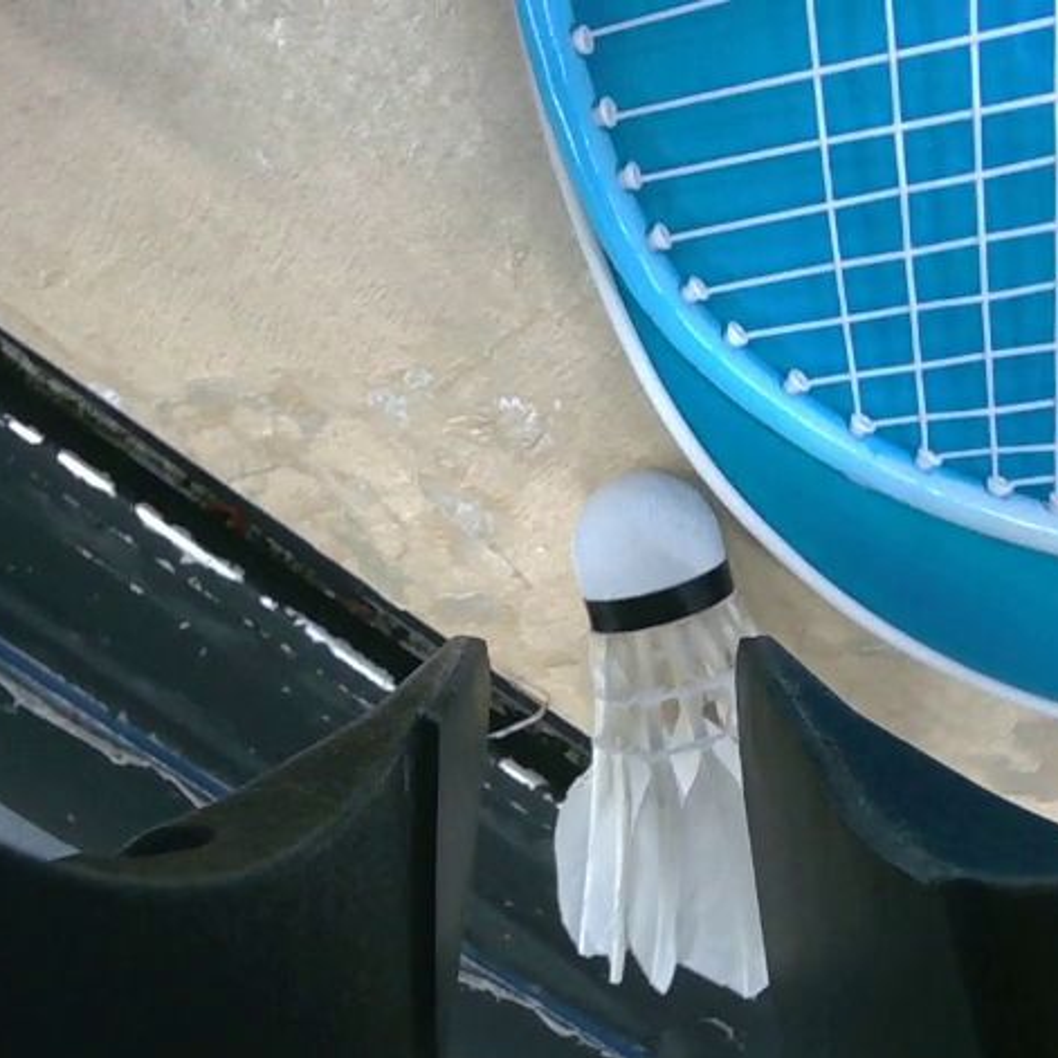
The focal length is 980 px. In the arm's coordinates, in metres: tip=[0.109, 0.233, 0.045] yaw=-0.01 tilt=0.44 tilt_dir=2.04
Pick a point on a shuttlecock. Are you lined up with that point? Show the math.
Shuttlecock: pixel (654, 830)
Spot straight below the gripper: (649, 556)
Error right in the image ≈ 0.006 m
Error up in the image ≈ -0.044 m
Image right, in the arm's axes = (cos(yaw), sin(yaw)) = (cos(-0.01), sin(-0.01)) = (1.000, -0.010)
Image up, in the arm's axes = (-sin(yaw), cos(yaw)) = (0.010, 1.000)
Move = error right × image right + error up × image up = 0.006 × (1.000, -0.010) + (-0.044) × (0.010, 1.000) = (0.006, -0.044) m
New position = tip + move = (0.109, 0.233) + (0.006, -0.044) = (0.115, 0.189) m
Distance to move = √(0.006² + (-0.044)²) = 0.044 m
Lined up (within 0.02 m)? 0.044 ≥ 0.02, so no
